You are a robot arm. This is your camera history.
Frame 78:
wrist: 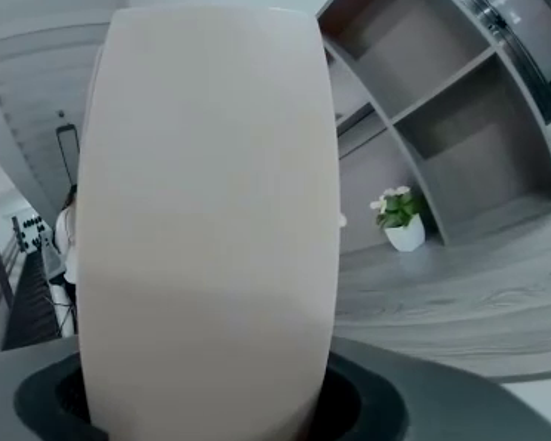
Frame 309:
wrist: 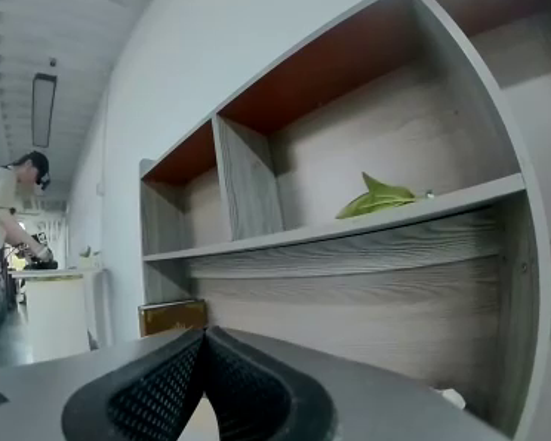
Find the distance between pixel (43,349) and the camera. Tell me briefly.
Pixel (43,349) sits about 21.3 inches away.

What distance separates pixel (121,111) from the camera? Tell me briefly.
I'd estimate 41.9 inches.

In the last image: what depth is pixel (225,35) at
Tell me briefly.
20.6 inches, roughly.

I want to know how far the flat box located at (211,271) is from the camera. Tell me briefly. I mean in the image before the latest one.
Close to 2.6 inches.

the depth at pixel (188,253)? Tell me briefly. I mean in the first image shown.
The camera is 2.5 inches from pixel (188,253).

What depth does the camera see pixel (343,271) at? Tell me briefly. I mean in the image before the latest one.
I'd estimate 25.1 inches.

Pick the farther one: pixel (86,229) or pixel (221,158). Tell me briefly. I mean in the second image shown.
I think pixel (86,229).

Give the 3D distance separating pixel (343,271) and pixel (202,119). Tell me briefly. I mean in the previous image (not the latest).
Best guess: 25.0 inches.

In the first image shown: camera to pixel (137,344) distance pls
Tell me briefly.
I'd estimate 2.2 inches.

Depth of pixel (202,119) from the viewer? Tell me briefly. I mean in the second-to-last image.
Around 2.6 inches.

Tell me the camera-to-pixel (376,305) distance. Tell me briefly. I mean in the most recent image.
Approximately 12.2 inches.

